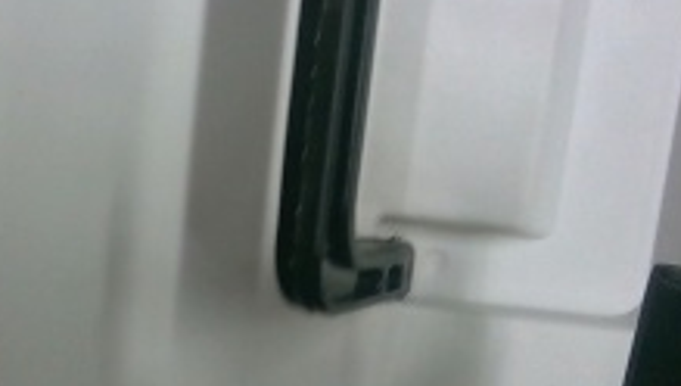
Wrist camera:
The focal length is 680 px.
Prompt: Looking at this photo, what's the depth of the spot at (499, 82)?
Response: 133 millimetres

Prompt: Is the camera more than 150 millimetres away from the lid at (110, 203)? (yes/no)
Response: No

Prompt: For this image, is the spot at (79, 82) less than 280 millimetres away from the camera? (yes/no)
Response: Yes

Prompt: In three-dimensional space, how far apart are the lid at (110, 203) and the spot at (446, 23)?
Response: 70 millimetres

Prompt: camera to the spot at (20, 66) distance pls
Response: 119 millimetres

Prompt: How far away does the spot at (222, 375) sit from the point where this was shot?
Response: 122 millimetres

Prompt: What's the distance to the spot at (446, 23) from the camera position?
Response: 131 millimetres

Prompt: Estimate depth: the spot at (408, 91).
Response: 130 millimetres

